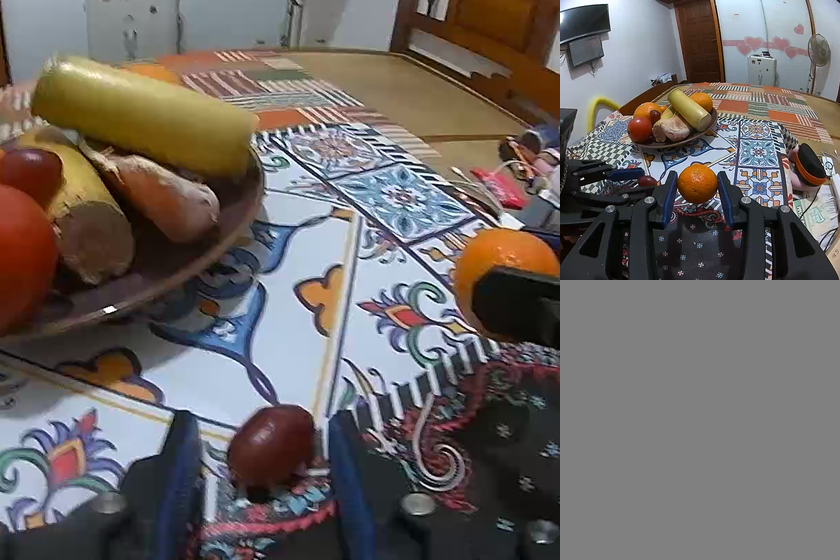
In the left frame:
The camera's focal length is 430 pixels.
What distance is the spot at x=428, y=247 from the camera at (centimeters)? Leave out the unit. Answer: 21.2
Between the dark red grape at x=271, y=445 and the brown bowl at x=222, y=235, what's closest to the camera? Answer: dark red grape
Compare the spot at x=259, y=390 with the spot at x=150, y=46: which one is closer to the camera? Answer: spot at x=259, y=390
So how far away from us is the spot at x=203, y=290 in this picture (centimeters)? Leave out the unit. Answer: 17.3
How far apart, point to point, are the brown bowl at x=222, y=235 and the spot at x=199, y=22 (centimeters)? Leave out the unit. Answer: 210.5
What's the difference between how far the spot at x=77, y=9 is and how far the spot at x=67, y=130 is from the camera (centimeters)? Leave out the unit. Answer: 132.4
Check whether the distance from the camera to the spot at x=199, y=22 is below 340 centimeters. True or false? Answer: true
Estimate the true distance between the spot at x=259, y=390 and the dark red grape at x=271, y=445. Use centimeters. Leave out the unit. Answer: 3.3
